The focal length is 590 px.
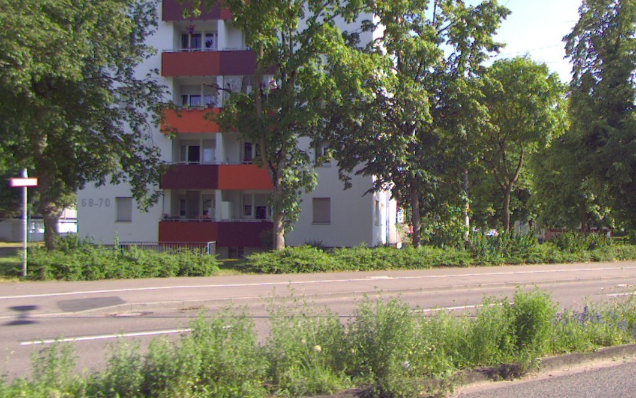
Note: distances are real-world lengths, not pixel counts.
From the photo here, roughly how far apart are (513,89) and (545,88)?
128 cm

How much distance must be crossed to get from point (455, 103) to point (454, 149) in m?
2.57

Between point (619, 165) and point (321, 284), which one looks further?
point (619, 165)

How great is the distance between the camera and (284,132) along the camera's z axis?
19.5m

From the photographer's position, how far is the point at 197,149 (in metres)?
34.0

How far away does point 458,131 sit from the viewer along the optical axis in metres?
20.8

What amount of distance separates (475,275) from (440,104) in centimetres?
750

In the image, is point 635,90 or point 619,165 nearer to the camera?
point 619,165

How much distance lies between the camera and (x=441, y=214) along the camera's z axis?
78.4ft

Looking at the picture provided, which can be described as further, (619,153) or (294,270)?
(619,153)

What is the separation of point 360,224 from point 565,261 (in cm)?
956

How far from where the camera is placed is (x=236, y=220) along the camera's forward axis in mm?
28888

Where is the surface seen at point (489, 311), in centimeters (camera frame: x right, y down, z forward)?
(186, 117, 621)

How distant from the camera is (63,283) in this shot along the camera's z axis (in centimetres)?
1437

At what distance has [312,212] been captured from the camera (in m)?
28.7

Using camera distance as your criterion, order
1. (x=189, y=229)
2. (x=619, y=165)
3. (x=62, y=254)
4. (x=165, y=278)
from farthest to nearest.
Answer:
(x=189, y=229) > (x=619, y=165) > (x=62, y=254) > (x=165, y=278)

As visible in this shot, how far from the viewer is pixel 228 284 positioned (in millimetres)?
14242

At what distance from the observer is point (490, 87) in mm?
21495

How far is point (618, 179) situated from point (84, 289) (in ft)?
84.3

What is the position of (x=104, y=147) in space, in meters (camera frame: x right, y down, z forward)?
(-6.30, -1.47, 18.27)

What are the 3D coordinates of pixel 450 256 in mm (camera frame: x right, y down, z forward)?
(5007, 2076, 21869)

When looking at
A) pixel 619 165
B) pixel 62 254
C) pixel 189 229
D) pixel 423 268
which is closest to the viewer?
pixel 62 254

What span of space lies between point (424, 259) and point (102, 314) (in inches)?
522
